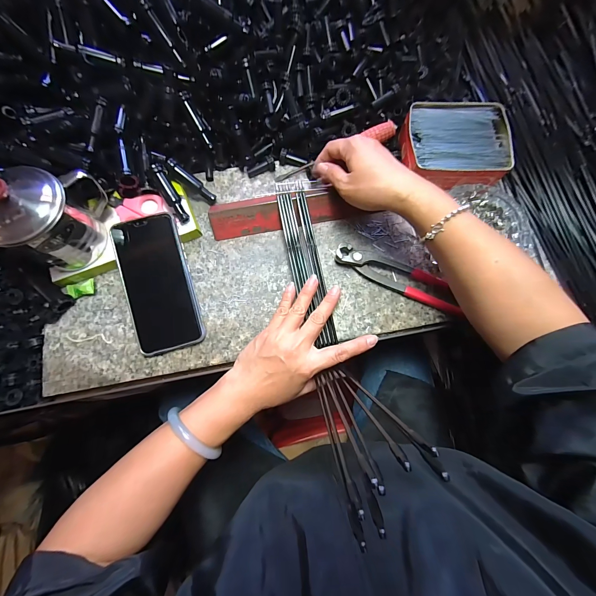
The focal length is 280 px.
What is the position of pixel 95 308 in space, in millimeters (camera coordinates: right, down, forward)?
(-247, 13, 341)

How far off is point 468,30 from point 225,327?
562 mm

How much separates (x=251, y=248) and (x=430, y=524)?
12.72 inches

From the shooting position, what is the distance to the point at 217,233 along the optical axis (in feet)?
1.171

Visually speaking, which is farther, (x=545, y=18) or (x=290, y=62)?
(x=545, y=18)

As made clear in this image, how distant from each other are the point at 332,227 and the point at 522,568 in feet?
1.110

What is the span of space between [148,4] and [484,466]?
59.1 centimetres

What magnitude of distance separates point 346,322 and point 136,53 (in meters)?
0.391

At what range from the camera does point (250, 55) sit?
342 mm

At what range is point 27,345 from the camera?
330mm

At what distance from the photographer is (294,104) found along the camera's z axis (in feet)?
1.184

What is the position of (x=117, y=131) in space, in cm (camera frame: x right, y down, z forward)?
(-20.7, -19.1, 32.2)

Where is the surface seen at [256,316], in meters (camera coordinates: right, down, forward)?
(-0.050, 0.023, 0.340)

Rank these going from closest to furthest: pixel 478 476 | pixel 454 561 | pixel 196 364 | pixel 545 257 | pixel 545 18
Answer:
pixel 454 561
pixel 478 476
pixel 196 364
pixel 545 257
pixel 545 18

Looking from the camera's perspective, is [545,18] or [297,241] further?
[545,18]

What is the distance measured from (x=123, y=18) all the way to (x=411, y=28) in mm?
346

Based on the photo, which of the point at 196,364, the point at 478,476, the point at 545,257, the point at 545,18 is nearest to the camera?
the point at 478,476

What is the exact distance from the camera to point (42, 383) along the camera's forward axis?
320mm

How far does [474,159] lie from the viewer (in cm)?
34.1

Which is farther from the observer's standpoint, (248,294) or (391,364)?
(391,364)

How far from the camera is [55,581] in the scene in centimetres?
20.8

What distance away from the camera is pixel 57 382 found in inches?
12.64

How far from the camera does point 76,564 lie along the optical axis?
0.222m
